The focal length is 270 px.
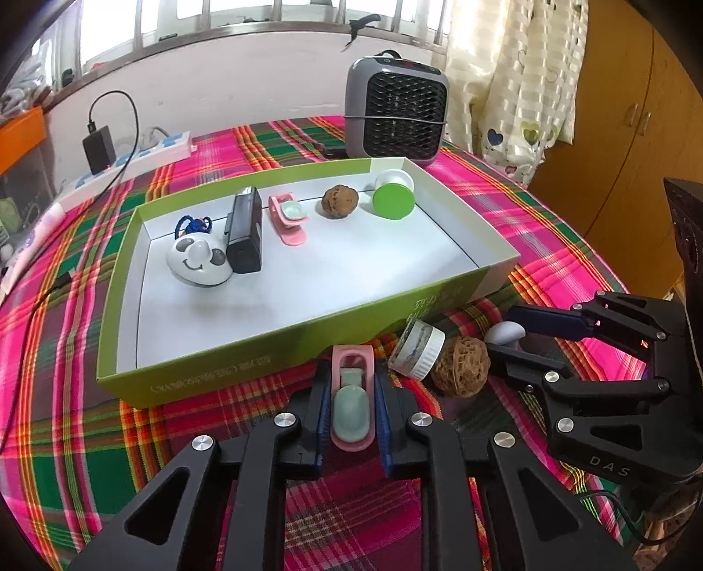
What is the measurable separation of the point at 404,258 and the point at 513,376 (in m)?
0.108

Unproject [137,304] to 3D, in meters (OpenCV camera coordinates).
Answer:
(-0.134, 0.004, 0.132)

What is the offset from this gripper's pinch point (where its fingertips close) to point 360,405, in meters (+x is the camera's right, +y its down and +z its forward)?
(0.004, 0.007, -0.031)

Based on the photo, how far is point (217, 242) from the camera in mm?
154

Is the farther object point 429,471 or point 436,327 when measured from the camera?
point 436,327

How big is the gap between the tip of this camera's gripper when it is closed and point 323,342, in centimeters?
2.3

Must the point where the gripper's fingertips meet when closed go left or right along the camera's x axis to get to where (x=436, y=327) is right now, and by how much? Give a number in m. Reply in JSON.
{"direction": "right", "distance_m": 0.048}

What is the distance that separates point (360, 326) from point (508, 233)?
0.197m

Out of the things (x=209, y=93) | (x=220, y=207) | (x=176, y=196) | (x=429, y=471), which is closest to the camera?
(x=429, y=471)

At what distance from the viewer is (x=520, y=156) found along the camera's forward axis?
594mm

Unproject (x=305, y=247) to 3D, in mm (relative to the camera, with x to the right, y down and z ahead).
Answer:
(-32, -35, 181)

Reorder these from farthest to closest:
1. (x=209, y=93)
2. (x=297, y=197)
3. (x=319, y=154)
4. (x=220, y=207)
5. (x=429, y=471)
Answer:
(x=209, y=93), (x=319, y=154), (x=297, y=197), (x=220, y=207), (x=429, y=471)

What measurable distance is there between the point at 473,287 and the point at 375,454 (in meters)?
0.104

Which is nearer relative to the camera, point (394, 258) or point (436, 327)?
point (436, 327)

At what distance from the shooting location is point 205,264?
14.1 cm

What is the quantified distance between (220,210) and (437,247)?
0.563ft

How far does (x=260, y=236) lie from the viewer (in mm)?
170

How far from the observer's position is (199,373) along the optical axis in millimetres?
96

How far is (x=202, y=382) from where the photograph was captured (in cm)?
10.2

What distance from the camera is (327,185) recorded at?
21.4cm

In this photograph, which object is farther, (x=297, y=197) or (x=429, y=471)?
(x=297, y=197)

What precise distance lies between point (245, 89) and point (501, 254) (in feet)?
1.746

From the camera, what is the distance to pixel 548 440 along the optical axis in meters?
0.073

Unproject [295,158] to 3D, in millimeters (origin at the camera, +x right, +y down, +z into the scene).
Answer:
(-65, -165, 284)

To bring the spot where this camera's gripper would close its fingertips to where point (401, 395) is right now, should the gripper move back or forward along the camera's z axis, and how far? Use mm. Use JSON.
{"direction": "back", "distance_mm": 37}

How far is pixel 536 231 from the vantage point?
0.796 ft

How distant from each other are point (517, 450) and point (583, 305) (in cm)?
12.0
